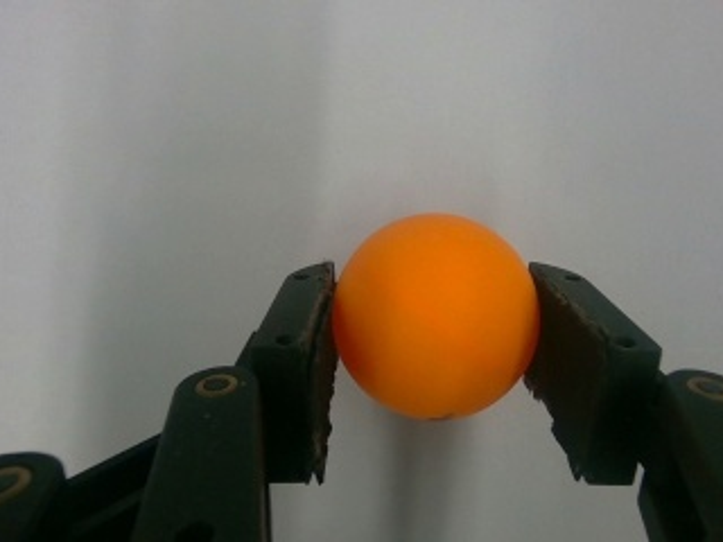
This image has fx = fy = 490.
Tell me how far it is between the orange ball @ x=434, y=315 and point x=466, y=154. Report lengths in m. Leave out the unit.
0.080

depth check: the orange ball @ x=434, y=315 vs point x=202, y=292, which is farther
point x=202, y=292

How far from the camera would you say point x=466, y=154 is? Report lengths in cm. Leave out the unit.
14.1

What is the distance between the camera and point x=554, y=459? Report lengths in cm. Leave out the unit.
13.8

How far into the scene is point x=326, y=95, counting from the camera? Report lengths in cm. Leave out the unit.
14.5

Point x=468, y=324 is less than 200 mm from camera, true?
Yep.

